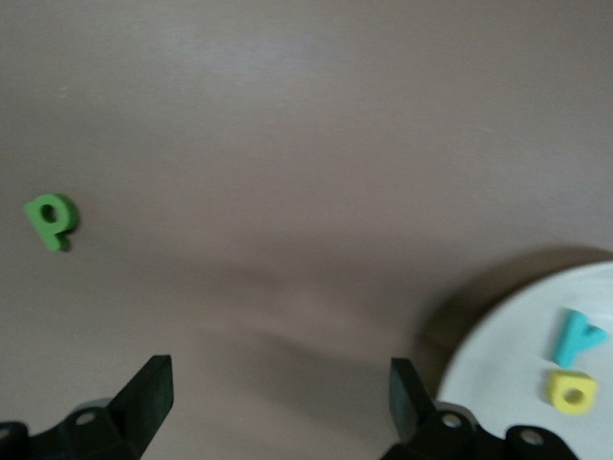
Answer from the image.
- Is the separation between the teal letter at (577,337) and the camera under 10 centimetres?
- No.
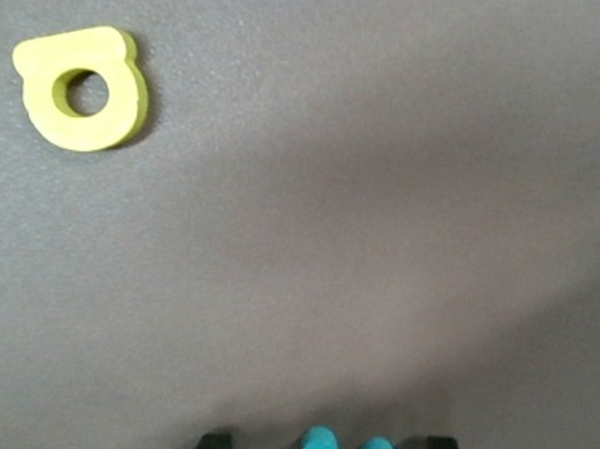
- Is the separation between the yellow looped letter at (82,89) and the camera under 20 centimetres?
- Yes.
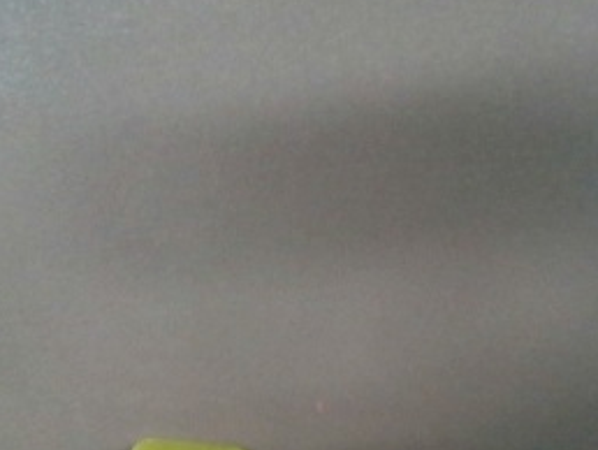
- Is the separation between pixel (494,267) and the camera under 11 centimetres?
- No.
